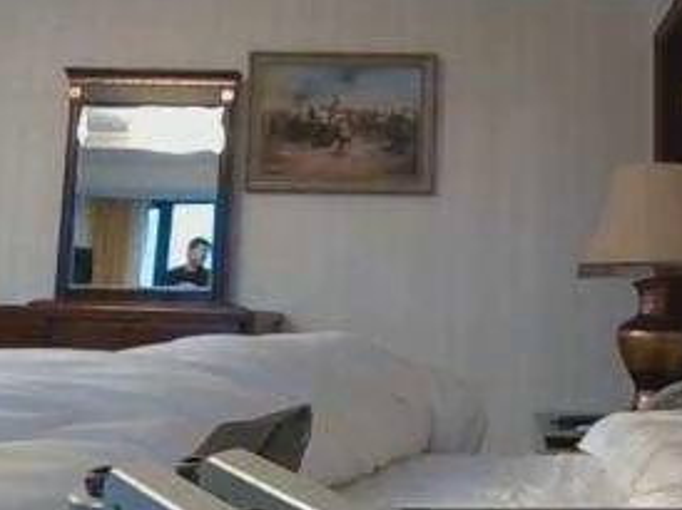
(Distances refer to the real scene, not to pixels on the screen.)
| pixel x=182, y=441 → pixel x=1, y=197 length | 3.29 meters |
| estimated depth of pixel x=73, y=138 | 4.25 meters |
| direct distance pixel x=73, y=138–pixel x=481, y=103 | 1.71 meters |
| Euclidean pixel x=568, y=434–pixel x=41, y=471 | 1.46 meters |
